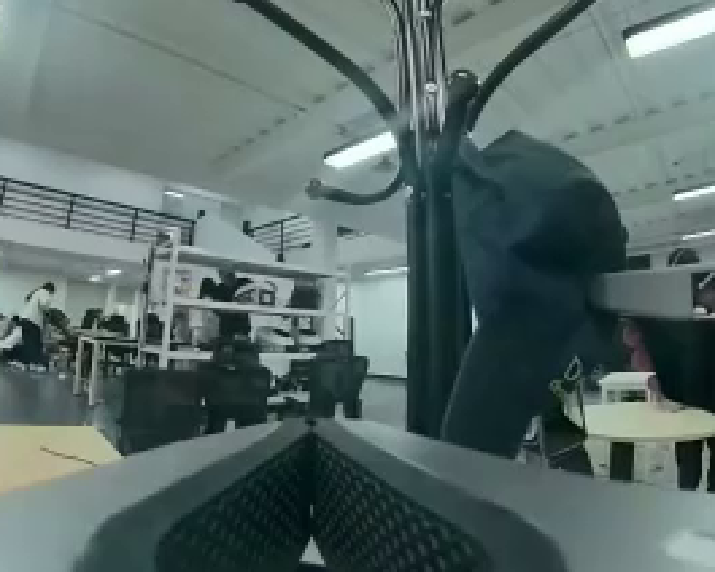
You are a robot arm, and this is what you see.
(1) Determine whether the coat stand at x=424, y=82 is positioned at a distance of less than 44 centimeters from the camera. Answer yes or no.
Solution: Yes.
